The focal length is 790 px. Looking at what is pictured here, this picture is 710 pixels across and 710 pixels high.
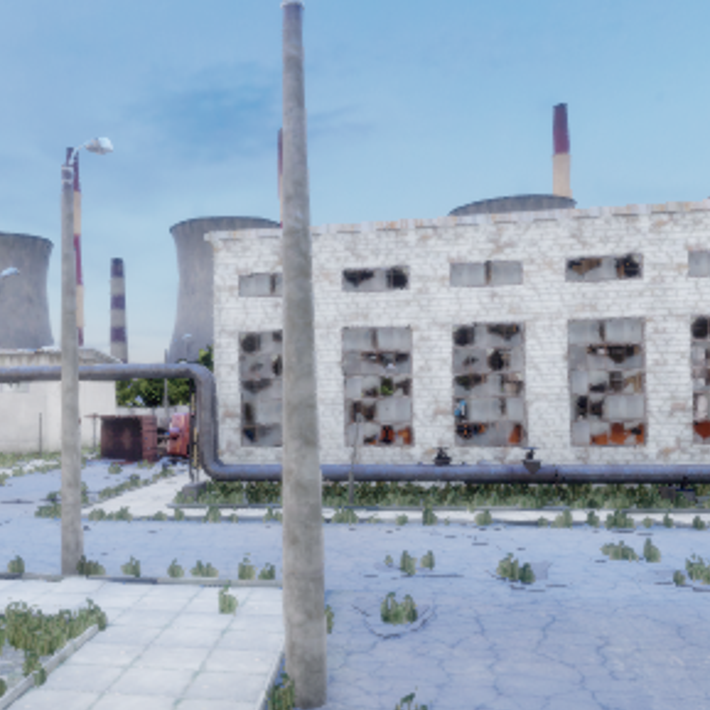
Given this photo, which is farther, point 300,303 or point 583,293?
point 583,293

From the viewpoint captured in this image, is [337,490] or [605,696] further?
[337,490]

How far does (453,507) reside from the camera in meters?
27.3

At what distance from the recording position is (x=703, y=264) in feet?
157

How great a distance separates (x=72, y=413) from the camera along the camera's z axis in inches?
634

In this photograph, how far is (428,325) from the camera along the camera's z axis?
34320mm

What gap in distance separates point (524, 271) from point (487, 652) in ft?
79.9

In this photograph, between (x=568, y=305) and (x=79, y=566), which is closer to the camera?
(x=79, y=566)

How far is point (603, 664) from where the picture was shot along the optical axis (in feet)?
37.6

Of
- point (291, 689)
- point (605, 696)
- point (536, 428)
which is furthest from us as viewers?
point (536, 428)

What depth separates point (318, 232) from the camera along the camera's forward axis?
34370 mm

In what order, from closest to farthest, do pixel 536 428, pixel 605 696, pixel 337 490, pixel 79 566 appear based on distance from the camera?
pixel 605 696 < pixel 79 566 < pixel 337 490 < pixel 536 428

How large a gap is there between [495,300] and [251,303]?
1017 cm

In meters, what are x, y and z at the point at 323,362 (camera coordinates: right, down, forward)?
(-1.62, 0.36, 34.28)

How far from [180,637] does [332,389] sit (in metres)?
22.6

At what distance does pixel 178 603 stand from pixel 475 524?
1187cm

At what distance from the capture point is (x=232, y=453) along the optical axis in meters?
34.1

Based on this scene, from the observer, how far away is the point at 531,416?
112 ft

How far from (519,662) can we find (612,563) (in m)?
7.96

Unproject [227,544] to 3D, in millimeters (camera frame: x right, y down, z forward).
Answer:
(-3443, 4991, 20238)

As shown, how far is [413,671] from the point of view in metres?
10.8

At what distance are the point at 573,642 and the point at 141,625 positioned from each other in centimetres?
672

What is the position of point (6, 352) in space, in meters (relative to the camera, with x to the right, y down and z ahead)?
(-26.41, -0.21, 55.59)
